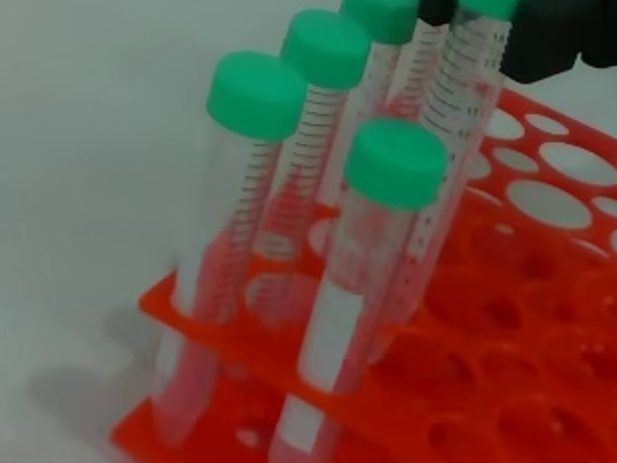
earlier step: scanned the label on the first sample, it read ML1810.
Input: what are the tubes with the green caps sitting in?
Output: a red rack
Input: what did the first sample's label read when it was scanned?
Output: the first sample's label read ML1810.
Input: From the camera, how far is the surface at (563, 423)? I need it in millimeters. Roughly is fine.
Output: 317 millimetres
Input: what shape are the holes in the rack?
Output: the holes are round.
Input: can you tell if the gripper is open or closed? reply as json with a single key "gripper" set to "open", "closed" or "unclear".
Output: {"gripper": "unclear"}
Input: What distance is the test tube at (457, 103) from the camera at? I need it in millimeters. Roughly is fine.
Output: 301 millimetres
